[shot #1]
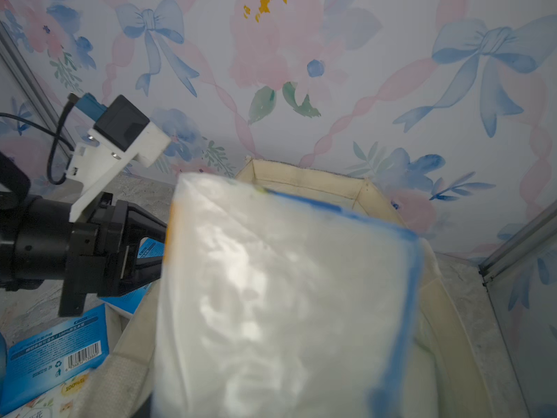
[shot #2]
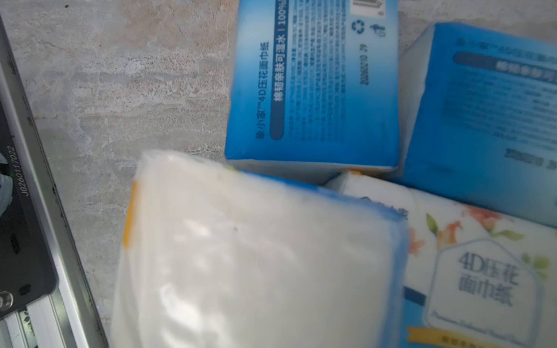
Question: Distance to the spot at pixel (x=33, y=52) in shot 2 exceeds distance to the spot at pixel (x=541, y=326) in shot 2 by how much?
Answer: 3.4 in

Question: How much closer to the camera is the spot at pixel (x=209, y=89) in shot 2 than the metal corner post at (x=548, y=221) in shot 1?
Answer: 9.7 in

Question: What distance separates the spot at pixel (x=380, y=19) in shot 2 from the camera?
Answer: 6.2 in

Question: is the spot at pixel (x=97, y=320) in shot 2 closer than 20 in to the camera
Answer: yes

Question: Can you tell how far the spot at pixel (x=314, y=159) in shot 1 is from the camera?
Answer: 20.9 in

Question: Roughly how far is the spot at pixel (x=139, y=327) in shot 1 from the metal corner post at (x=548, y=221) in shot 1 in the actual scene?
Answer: 26.8 in

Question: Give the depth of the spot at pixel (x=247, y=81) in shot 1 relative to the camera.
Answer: 18.3 in

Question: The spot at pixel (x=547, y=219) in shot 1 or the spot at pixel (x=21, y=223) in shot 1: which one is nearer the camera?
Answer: the spot at pixel (x=21, y=223) in shot 1

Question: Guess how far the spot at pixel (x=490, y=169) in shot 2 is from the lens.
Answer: 5.6 in

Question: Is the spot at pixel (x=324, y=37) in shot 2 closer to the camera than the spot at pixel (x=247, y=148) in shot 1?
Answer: yes

